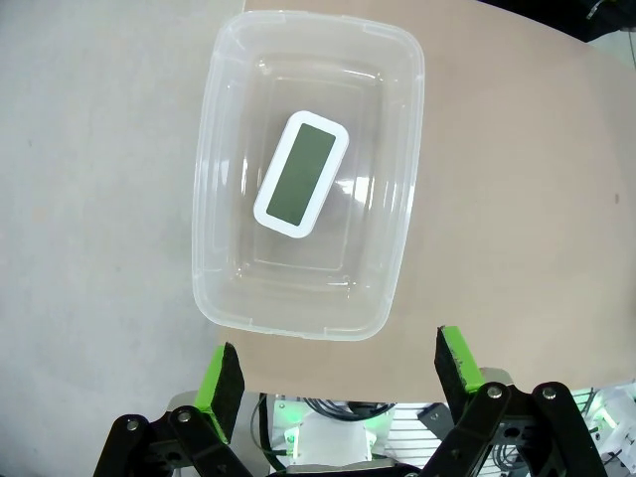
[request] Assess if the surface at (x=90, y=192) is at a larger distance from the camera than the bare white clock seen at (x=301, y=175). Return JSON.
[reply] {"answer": true}
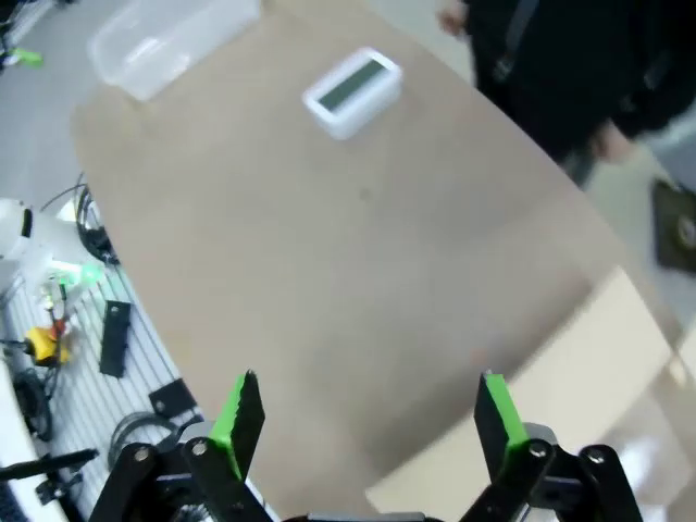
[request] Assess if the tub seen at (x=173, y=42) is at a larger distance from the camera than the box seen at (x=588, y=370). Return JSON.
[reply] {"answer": true}
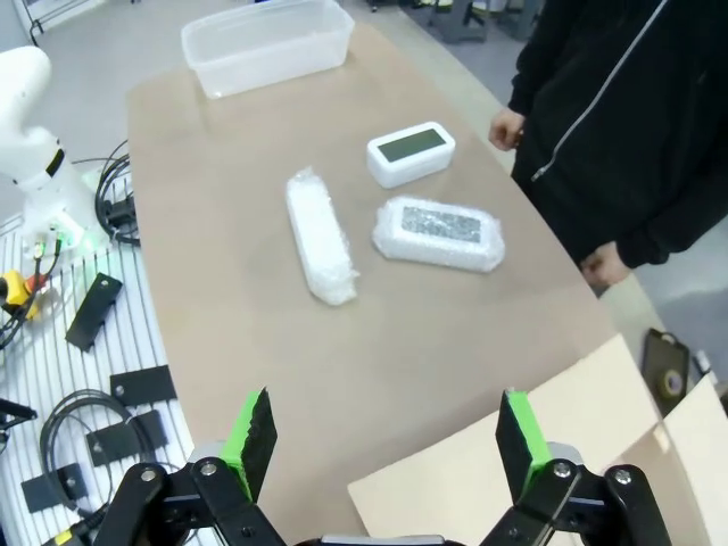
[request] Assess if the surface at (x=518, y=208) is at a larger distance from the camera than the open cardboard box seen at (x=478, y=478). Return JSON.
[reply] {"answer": true}
